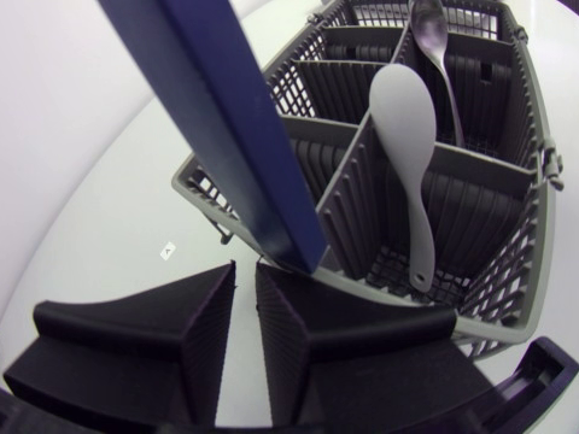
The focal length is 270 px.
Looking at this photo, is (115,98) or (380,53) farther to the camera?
(115,98)

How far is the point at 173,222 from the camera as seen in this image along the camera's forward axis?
282 mm

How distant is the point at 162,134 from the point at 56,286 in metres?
0.32

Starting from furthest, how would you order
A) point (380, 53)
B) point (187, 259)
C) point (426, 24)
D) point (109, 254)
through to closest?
point (109, 254) → point (187, 259) → point (380, 53) → point (426, 24)

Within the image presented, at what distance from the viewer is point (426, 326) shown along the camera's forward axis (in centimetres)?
4.2

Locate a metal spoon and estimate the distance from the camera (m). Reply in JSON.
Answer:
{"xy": [434, 44], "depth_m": 0.124}

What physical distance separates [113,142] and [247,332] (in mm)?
506

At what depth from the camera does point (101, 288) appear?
0.27 m

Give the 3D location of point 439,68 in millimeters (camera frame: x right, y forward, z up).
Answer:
(96, 131, 86)

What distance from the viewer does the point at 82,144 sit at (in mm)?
437

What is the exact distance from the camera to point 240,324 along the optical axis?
0.20 metres

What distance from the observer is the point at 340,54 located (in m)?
0.17

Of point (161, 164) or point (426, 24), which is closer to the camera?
point (426, 24)

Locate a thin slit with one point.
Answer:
[486, 72]

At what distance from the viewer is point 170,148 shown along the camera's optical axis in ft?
1.19

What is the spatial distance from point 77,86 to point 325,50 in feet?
1.68

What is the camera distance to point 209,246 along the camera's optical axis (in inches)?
9.75

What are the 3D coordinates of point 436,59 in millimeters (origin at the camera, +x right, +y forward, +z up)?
(94, 129, 91)

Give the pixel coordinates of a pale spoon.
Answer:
(408, 133)

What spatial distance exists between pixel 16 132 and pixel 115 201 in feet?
0.96
